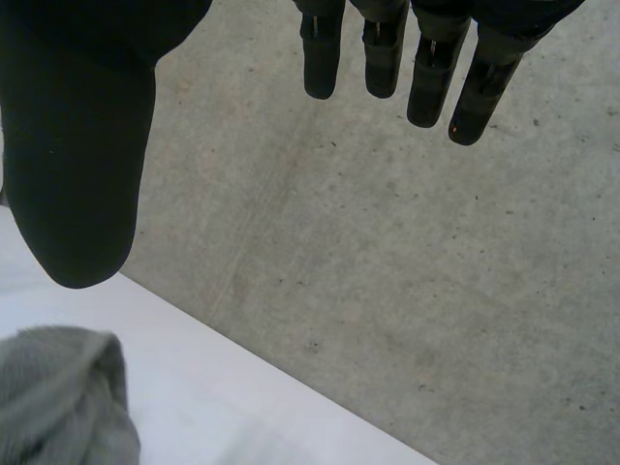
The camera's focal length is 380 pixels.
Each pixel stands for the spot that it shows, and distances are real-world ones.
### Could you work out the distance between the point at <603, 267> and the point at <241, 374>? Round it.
62 centimetres.

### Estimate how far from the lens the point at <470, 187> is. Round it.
65 centimetres.

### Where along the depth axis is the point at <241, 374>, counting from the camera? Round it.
66 centimetres.

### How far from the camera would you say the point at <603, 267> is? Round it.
61 centimetres.

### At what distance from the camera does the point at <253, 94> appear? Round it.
73 centimetres.

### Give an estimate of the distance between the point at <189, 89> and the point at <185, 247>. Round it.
32 centimetres.

